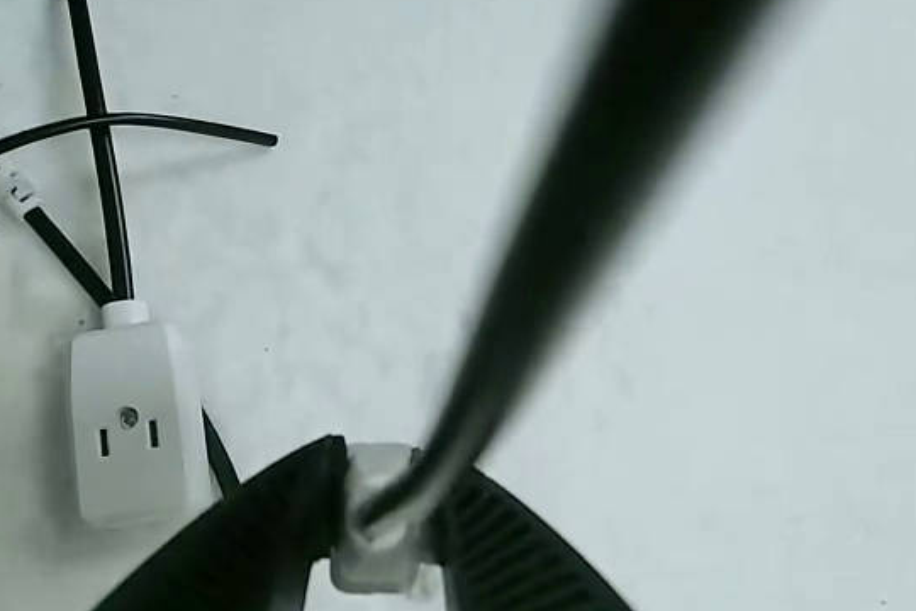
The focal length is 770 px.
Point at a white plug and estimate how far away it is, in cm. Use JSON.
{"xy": [136, 409], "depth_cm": 18.9}
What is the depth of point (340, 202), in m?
0.236
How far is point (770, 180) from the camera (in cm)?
26.2
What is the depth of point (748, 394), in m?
0.237
